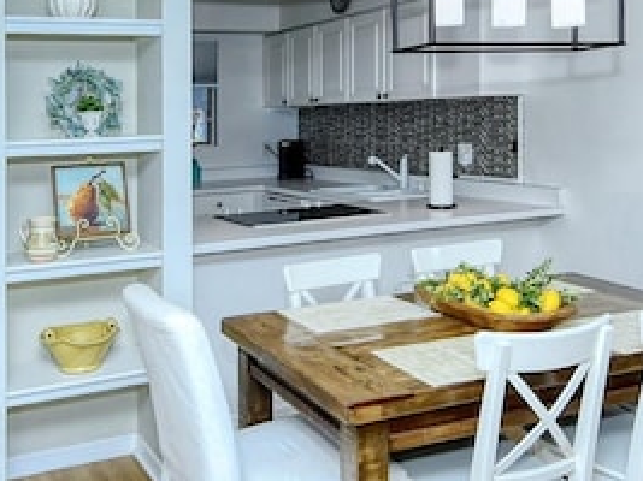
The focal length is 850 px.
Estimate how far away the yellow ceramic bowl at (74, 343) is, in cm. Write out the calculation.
Endpoints: (39, 341), (119, 329)
Real size ≈ 31.5 cm
Size in the image = √((119 − 39)² + (341 − 329)²) = 81 px
Depth = focal length × real size / size in the image = 850 × 31.5 / 81 = 330.6 cm
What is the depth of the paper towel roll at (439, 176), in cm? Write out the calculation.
Endpoints: (441, 150), (441, 209)
Real size ≈ 31.5 cm
Size in the image = 209 − 150 = 59 px
Depth = focal length × real size / size in the image = 850 × 31.5 / 59 = 453.8 cm
